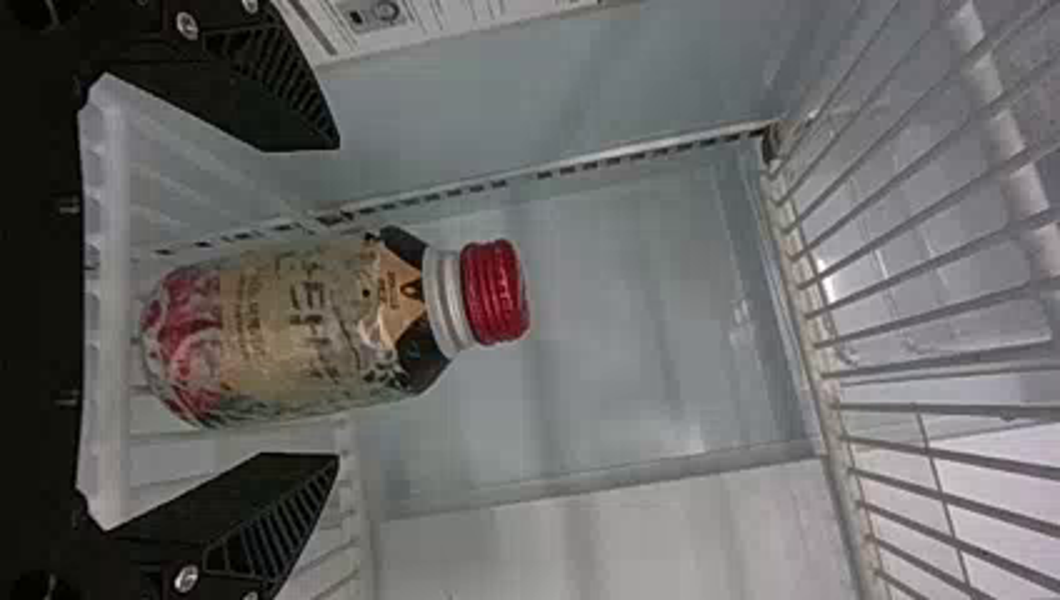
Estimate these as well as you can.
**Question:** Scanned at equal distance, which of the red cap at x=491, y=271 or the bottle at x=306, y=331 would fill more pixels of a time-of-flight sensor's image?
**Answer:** The bottle.

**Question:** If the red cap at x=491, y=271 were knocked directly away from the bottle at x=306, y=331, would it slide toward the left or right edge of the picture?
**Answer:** Right.

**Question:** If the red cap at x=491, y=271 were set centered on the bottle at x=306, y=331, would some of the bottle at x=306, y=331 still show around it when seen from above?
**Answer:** Yes.

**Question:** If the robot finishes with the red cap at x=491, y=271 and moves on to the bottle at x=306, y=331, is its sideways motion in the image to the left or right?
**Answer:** Left.

